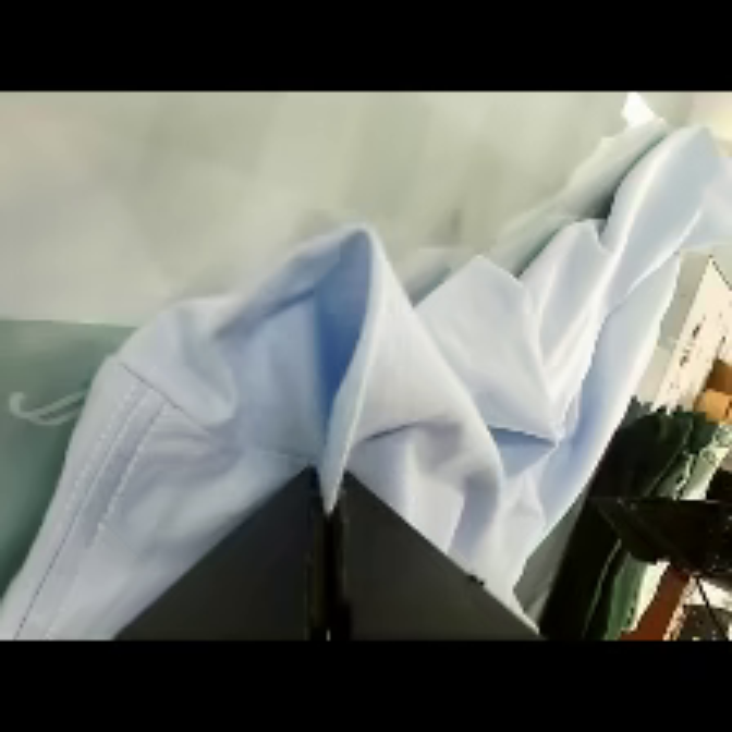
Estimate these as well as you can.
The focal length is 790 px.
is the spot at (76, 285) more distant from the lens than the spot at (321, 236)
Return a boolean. false
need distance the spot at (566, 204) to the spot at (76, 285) 11.5 inches
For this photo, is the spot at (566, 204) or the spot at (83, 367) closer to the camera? the spot at (83, 367)
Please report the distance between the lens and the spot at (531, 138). 13.0 inches
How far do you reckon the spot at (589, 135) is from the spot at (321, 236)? 8.5 inches
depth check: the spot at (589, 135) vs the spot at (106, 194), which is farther the spot at (589, 135)
